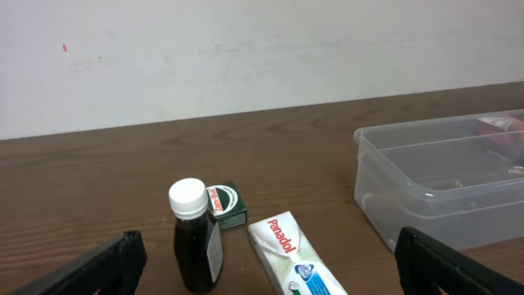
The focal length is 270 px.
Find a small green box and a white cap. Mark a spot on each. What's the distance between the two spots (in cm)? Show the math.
Small green box: at (228, 209), depth ≈ 31.3 cm
White cap: at (188, 195), depth ≈ 20.6 cm
Difference in the image plane ≈ 3.9 cm
Depth difference = 31.3 - 20.6 = 10.7 cm
Total distance = sqrt(difference in the image plane^2 + depth difference^2) = sqrt(3.9^2 + 10.7^2) = 11.4 cm
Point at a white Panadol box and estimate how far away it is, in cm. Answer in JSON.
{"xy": [300, 277], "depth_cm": 23.0}
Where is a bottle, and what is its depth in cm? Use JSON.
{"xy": [199, 254], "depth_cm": 22.3}
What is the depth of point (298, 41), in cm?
57.4
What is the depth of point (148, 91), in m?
0.555
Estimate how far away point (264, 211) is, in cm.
34.5
